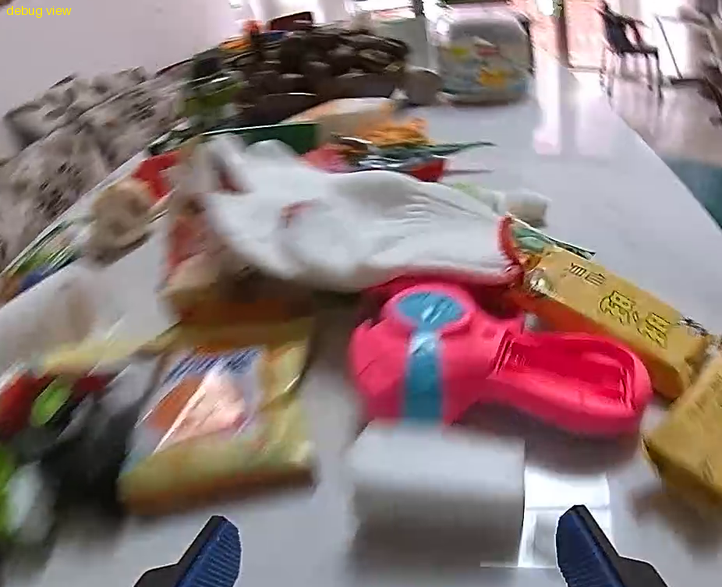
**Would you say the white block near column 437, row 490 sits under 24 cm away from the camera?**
Yes

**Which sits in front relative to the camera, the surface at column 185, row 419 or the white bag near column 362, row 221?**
The surface at column 185, row 419

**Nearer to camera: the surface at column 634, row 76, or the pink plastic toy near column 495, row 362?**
The pink plastic toy near column 495, row 362

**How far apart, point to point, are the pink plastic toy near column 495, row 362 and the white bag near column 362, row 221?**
Approximately 9.2 cm

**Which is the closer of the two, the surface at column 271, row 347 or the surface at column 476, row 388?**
The surface at column 476, row 388

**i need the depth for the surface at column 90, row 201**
Approximately 65.1 cm

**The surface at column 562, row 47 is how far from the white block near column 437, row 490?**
Approximately 465.7 cm

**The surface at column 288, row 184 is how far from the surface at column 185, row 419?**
Approximately 12.6 cm

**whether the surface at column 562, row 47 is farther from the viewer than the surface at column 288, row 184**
Yes

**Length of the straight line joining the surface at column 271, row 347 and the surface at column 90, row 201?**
Approximately 60.0 cm

